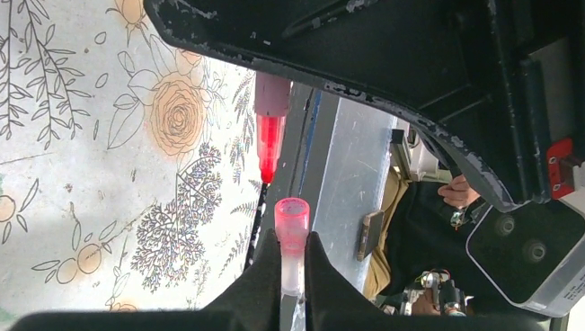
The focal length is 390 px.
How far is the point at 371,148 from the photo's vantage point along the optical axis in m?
0.626

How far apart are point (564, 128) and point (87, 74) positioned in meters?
0.158

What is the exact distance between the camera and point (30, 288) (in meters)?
0.135

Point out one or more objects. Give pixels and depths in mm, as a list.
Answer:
- cap (292,219): 133 mm

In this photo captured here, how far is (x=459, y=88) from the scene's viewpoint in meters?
0.112

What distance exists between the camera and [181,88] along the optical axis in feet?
0.637

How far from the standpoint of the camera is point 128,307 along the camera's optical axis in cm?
18.0

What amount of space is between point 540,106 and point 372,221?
1.945 feet

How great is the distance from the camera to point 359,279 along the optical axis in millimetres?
708

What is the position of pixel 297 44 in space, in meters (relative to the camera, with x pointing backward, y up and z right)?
(-0.104, 0.032, 0.001)

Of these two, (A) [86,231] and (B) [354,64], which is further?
(A) [86,231]

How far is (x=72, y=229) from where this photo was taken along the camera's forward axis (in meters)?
0.148

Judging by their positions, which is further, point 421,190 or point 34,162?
point 421,190

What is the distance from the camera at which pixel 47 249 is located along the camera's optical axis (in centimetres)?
13.9

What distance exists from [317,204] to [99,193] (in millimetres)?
275

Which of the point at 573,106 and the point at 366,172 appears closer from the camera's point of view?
the point at 573,106

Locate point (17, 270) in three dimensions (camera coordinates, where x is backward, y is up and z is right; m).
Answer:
(-0.130, -0.036, -0.093)

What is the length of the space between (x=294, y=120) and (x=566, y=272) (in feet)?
0.759
